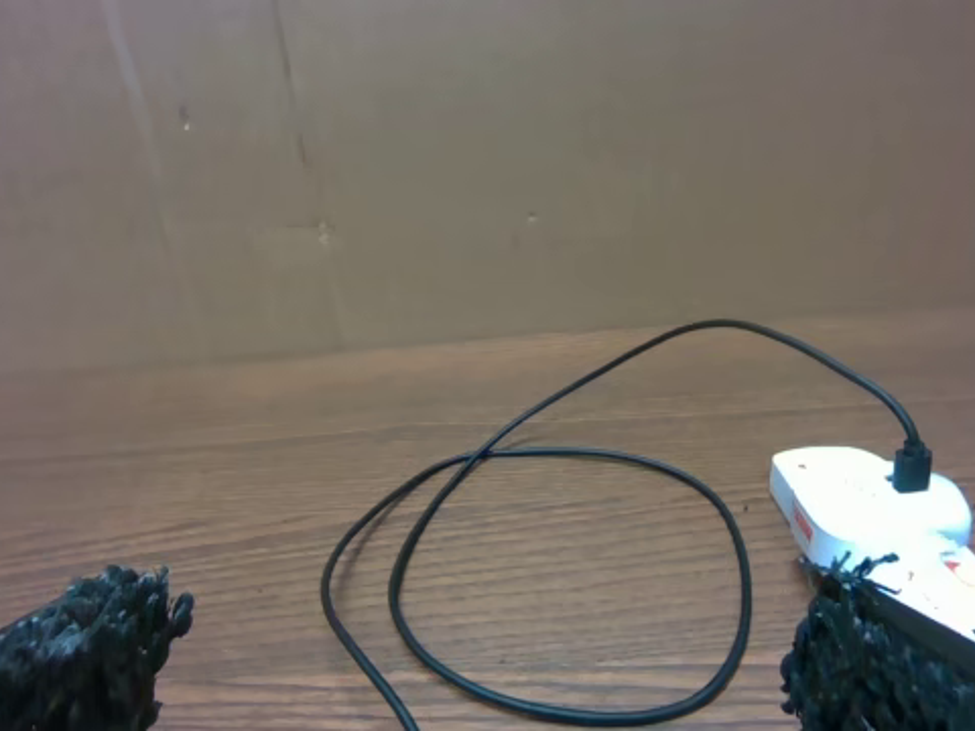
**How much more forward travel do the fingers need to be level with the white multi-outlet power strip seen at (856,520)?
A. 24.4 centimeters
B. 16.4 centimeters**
B

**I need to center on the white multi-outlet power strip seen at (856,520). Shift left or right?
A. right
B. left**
A

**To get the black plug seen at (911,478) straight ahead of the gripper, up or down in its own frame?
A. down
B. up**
A

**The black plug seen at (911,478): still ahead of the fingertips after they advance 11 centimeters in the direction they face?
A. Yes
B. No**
A

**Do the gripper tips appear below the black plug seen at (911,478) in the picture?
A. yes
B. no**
A

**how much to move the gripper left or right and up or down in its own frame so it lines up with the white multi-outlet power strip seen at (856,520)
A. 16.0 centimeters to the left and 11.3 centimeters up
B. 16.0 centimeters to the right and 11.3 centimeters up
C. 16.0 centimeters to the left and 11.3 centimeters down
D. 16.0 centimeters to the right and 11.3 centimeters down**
D

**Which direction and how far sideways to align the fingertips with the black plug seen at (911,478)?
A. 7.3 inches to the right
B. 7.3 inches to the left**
A

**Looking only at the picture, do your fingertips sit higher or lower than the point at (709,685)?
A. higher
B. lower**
A

